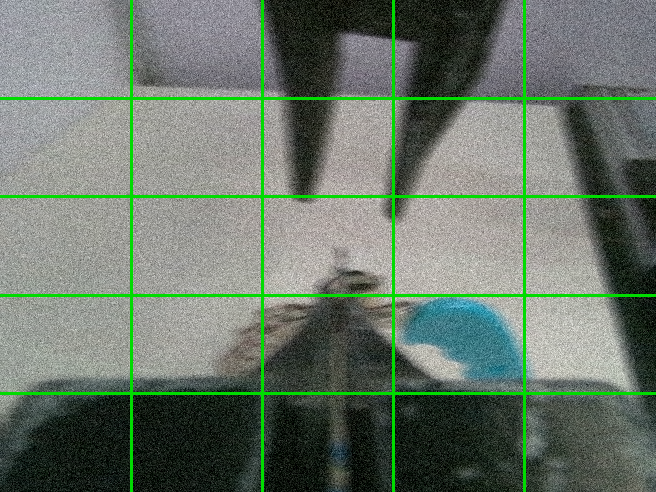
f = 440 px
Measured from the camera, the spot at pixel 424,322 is 16.2 cm away.
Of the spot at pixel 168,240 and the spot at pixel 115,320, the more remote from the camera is the spot at pixel 168,240.
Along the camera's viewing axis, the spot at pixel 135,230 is 48.1 cm out.
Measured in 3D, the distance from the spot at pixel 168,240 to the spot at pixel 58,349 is 14.3 cm.
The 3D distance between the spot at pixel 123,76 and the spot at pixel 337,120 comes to 40.5 cm.
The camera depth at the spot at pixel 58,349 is 37.3 cm.
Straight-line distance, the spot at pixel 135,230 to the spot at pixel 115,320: 12.3 cm.
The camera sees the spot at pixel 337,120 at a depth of 62.9 cm.
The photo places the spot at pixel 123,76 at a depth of 76.8 cm.
